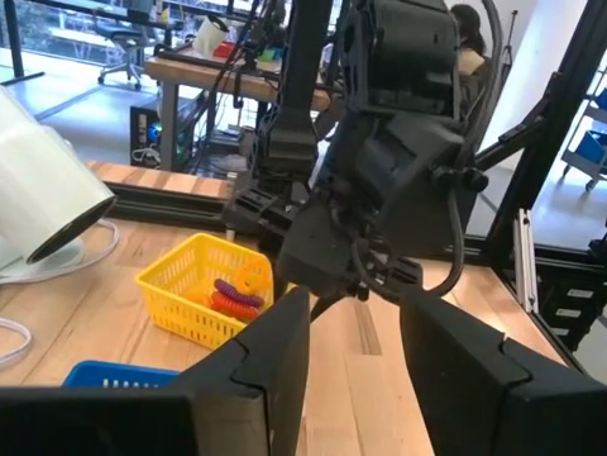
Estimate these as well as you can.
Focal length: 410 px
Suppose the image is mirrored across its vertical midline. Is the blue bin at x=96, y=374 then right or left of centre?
right
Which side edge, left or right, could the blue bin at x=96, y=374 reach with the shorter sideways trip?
left
